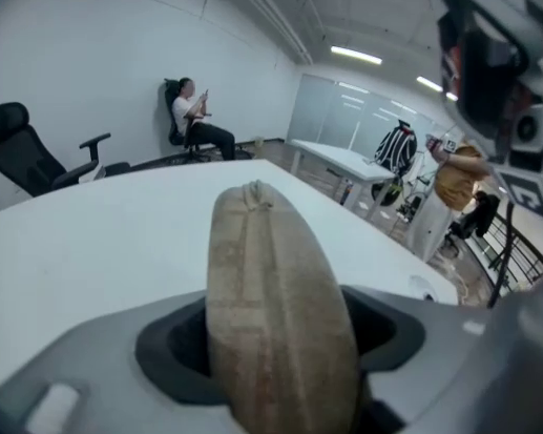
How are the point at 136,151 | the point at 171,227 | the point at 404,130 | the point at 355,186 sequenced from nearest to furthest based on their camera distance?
the point at 171,227 < the point at 355,186 < the point at 404,130 < the point at 136,151

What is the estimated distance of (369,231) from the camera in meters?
0.274

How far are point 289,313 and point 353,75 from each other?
515.7 cm

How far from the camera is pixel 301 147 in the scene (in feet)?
3.021

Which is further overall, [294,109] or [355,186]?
[294,109]

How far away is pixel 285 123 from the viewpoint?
4.087 m

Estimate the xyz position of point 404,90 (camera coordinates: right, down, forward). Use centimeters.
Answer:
(337.3, -319.4, 252.1)

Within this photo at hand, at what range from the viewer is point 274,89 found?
300.2 centimetres

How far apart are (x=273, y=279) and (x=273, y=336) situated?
1.18 inches

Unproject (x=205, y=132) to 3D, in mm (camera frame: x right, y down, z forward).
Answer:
(-759, -944, 1588)

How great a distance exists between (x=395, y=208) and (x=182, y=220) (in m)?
3.332

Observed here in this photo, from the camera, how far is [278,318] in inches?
2.65

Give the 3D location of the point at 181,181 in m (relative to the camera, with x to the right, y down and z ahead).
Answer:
(-0.166, -0.064, 0.265)

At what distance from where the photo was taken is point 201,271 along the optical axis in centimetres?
15.1

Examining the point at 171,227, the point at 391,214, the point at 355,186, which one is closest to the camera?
the point at 171,227

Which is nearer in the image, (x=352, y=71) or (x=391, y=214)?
(x=391, y=214)

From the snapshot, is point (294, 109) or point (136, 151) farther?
point (294, 109)

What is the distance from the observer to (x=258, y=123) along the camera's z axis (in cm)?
316.8

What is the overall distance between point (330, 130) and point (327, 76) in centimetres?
155.7

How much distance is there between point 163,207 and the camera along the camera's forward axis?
0.205m

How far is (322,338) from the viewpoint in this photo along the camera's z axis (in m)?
0.067

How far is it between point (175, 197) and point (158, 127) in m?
2.055

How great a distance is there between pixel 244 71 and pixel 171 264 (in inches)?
127.04
